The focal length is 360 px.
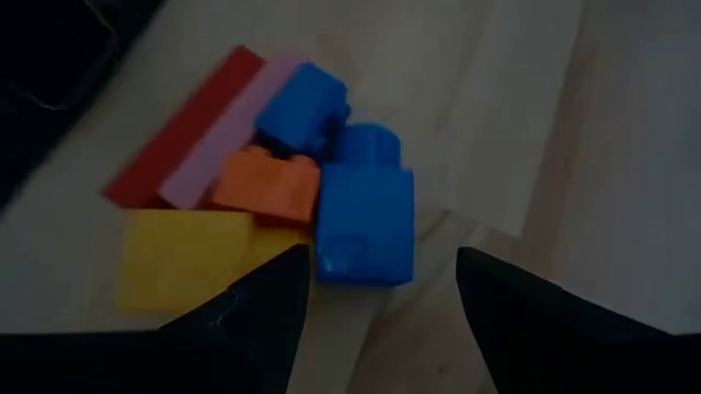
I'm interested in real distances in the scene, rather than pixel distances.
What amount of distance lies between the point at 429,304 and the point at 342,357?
38 millimetres

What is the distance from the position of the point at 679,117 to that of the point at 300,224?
19.0cm

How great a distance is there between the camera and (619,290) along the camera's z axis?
0.14 meters

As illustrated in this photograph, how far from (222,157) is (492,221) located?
10.9cm

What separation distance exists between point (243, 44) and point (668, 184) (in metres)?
0.21

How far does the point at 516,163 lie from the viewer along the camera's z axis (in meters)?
0.16

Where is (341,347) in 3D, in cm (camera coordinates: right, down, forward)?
(-0.4, 5.4, 13.0)

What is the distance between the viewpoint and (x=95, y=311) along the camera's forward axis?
0.420 ft

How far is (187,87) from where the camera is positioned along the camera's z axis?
15.8 cm

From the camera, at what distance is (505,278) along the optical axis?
0.265 feet

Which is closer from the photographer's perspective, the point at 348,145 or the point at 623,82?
the point at 348,145

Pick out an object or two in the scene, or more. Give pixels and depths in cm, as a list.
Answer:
- blue block [365,222]: 11.0 cm

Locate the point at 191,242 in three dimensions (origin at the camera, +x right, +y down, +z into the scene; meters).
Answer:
(-0.050, 0.013, 0.109)

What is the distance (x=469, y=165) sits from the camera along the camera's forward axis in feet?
0.51

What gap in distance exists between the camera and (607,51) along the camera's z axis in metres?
0.18

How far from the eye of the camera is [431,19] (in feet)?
0.59

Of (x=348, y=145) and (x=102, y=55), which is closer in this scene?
(x=348, y=145)

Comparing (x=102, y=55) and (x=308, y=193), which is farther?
(x=102, y=55)
